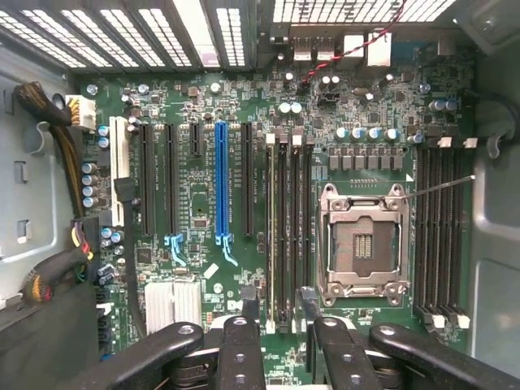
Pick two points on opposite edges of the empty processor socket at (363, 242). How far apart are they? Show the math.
Actual size ≈ 8.5 cm
Endpoints: (363, 195), (363, 296)
Apparent size = 296 - 195 = 101 px
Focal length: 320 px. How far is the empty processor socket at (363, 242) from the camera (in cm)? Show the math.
Distance from the camera = focal length * actual size / apparent size = 320 * 8.5 / 101 = 26.9 cm
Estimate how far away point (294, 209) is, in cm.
26.6
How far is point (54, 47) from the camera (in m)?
0.208
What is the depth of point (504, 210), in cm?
24.0
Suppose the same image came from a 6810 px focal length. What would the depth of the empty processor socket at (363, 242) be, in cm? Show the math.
Distance from the camera = focal length * actual size / apparent size = 6810 * 8.5 / 101 = 573.1 cm
